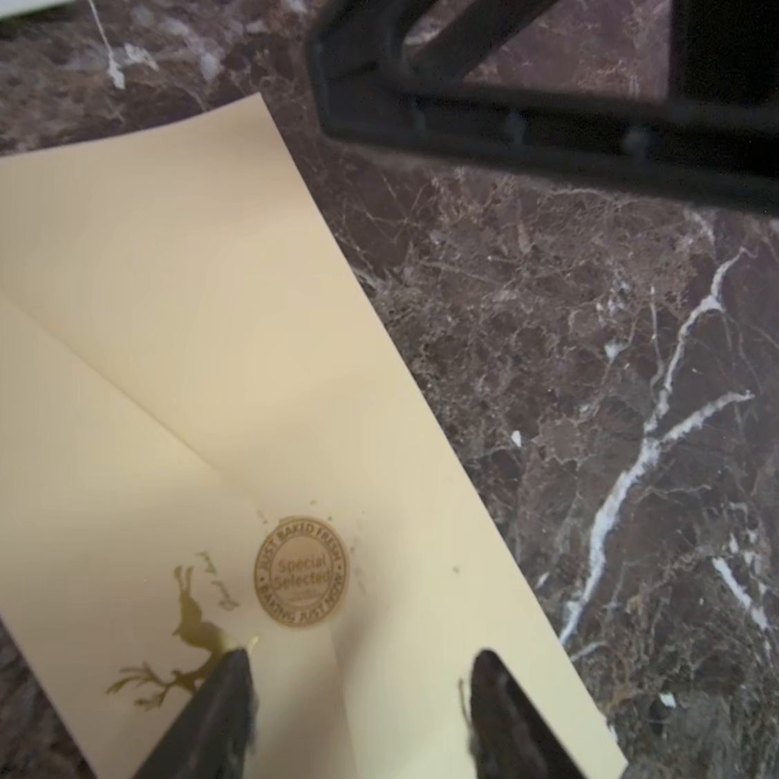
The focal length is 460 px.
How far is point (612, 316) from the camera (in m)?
0.193
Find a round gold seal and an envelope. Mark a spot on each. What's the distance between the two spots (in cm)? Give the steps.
Round gold seal: pixel (300, 580), depth ≈ 11.4 cm
Envelope: pixel (101, 323), depth ≈ 10.7 cm
Difference in the image plane ≈ 7.3 cm
Depth difference = 11.4 - 10.7 = 0.7 cm
Total distance = sqrt(difference in the image plane^2 + depth difference^2) = sqrt(7.3^2 + 0.7^2) = 7.3 cm
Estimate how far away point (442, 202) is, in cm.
16.4
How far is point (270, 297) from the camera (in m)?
0.127
